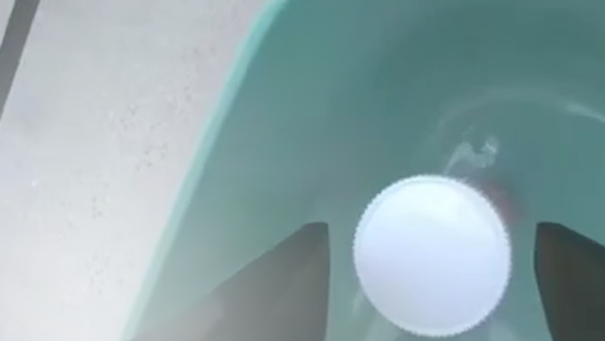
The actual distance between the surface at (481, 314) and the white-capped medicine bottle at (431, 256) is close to 1.2 centimeters.
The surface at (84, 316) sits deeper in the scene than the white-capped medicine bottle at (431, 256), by 124.4 centimeters.
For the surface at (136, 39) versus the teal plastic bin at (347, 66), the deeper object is the surface at (136, 39).
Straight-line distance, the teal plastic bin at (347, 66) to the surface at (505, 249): 4.0 centimeters.
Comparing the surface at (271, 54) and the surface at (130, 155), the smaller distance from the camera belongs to the surface at (271, 54).
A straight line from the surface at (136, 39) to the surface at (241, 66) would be 124.6 centimeters long.
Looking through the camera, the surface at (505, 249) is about 7.8 centimeters away.
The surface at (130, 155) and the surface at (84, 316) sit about 38.8 centimeters from each other.
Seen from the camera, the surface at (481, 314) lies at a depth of 8.0 centimeters.
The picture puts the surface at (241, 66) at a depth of 7.6 centimeters.
